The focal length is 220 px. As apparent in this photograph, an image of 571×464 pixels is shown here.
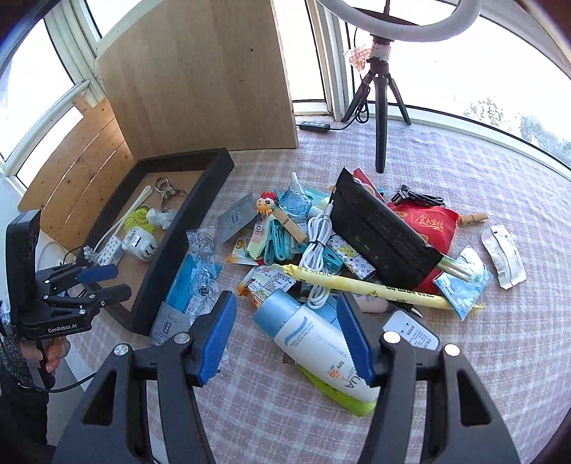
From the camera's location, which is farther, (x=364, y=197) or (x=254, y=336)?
(x=254, y=336)

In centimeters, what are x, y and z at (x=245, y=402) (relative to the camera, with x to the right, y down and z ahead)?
(-4.8, 19.2, 20.2)

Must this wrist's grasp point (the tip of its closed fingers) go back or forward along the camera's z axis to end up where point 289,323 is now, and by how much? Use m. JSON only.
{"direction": "forward", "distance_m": 0.055}

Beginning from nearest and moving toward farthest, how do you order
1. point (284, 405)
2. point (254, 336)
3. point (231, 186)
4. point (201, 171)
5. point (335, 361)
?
1. point (335, 361)
2. point (284, 405)
3. point (254, 336)
4. point (231, 186)
5. point (201, 171)

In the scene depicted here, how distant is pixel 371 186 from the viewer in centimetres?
29.8

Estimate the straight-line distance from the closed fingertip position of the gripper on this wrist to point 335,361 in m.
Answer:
0.09

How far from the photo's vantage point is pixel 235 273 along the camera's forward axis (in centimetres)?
29.3

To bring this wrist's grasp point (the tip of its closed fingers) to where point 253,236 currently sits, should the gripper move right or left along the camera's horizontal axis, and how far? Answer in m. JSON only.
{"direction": "left", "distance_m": 0.044}

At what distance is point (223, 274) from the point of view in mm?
297

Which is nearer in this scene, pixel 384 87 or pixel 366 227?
pixel 366 227

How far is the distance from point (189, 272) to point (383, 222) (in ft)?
0.89

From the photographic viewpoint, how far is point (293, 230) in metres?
0.25

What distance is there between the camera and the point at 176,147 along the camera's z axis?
48.2cm

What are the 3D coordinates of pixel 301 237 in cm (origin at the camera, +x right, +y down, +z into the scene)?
(1.7, -0.1, 24.1)

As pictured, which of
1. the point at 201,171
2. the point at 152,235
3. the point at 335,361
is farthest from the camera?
the point at 201,171

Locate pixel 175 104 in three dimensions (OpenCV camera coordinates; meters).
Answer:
(-0.253, -0.304, 0.385)

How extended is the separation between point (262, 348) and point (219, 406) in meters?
0.10

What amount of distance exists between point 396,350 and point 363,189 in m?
0.18

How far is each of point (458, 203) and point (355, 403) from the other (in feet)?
1.03

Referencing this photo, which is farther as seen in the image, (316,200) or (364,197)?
(316,200)

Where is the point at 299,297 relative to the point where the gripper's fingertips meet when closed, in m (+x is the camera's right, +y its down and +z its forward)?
(0.014, 0.030, 0.109)

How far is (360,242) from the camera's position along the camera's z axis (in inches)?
9.26

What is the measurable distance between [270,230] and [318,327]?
5.31 inches

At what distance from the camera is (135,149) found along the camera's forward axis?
0.53 meters

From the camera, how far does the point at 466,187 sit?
0.28m

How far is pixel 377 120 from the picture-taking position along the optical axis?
0.29m

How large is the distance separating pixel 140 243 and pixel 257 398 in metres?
0.30
